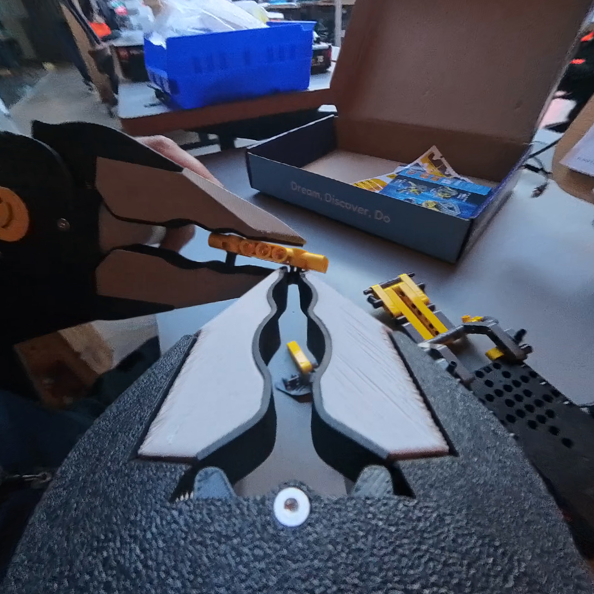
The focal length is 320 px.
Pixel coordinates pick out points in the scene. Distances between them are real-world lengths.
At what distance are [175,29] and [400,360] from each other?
0.692 m

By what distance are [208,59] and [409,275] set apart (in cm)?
52.3

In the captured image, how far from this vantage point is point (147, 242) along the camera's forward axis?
0.169m

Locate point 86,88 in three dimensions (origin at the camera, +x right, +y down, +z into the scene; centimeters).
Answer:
(-321.1, -317.0, 489.1)

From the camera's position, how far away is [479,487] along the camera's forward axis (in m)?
0.057

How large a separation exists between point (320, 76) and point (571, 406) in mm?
830

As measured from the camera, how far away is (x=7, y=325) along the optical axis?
1.037 feet

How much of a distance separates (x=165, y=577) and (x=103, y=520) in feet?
0.056

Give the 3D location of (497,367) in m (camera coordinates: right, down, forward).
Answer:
(0.146, 0.052, 0.229)

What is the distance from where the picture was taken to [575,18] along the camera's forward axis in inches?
15.19

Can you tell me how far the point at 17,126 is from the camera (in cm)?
376.4

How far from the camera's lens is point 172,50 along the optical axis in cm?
51.8

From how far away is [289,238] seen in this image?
0.153 metres

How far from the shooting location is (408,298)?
0.293 m

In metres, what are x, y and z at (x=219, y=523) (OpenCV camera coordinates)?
(-0.012, 0.036, 0.048)

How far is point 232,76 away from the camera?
23.11 inches

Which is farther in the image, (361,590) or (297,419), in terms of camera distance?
(297,419)

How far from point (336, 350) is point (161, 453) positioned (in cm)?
5.0

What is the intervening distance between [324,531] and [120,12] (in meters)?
5.235
